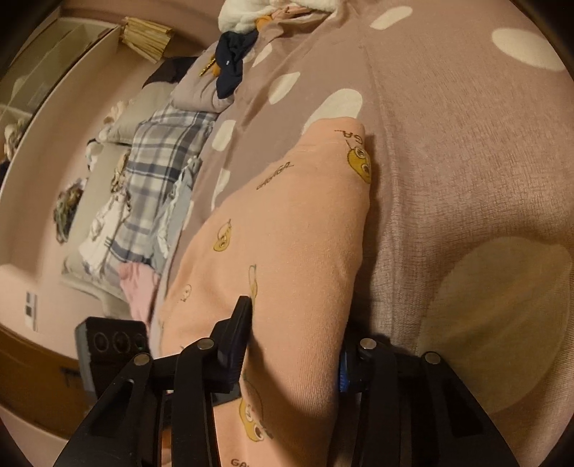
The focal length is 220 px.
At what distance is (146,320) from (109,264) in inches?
11.45

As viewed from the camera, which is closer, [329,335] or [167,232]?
[329,335]

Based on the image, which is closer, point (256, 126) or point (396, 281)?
point (396, 281)

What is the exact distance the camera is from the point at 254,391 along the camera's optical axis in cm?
7.9

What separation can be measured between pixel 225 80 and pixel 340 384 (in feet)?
2.211

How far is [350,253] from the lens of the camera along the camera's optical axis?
82mm

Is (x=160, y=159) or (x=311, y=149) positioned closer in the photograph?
(x=311, y=149)

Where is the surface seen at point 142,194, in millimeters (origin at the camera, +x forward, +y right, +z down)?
(566, -441, -157)

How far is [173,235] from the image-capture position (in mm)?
497

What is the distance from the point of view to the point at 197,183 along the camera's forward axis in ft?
1.389

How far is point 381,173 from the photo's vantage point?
0.307 feet

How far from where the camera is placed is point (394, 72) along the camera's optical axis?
0.108 metres

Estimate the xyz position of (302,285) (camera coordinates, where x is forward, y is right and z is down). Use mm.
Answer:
(80, 6, 14)

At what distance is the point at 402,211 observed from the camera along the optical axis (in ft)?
0.260

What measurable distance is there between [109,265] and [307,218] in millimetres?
761

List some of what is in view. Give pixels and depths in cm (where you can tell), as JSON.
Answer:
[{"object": "navy garment", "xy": [230, 65], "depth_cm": 42.0}, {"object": "bedspread", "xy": [466, 144]}]

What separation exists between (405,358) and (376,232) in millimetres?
53

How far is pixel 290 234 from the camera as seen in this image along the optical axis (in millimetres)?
90
